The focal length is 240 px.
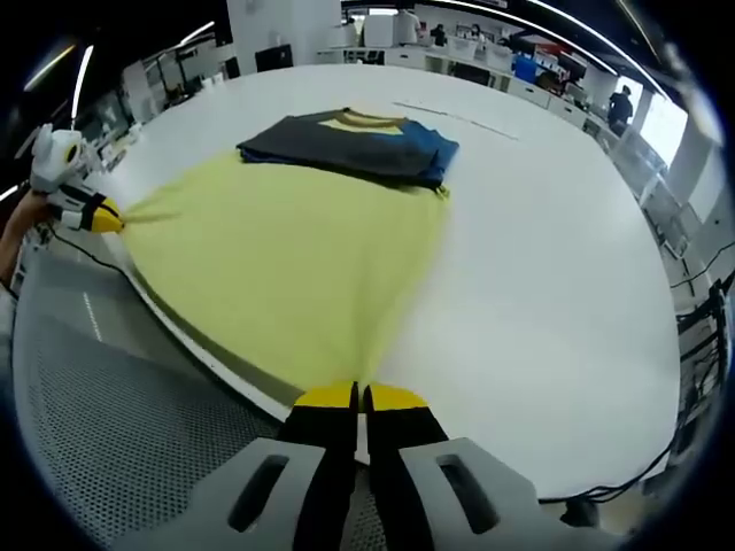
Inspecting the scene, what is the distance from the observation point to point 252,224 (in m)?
0.23

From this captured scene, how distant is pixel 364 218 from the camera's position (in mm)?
232

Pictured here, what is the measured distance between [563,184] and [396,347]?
41.0 centimetres

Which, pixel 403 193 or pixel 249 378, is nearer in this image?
pixel 249 378

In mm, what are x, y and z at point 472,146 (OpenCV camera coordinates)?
(183, -217, 336)

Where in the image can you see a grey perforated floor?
(102, 448)

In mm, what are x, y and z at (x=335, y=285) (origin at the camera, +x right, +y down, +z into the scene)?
(-21, 7, 185)

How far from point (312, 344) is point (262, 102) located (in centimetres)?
69.4

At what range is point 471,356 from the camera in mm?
164

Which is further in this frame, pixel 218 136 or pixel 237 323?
pixel 218 136

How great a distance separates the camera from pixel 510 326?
0.569 feet

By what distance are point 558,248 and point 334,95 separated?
0.59m

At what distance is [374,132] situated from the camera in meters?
0.34

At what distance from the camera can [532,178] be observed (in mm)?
293

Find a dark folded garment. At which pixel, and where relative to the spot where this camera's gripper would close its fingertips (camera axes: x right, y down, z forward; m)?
[343, 140], offset (-0.040, -0.260, 0.199)

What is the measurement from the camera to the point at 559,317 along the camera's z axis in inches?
6.83

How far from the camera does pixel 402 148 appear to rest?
306 mm

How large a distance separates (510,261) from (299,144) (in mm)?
328

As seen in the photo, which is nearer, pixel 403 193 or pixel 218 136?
pixel 403 193
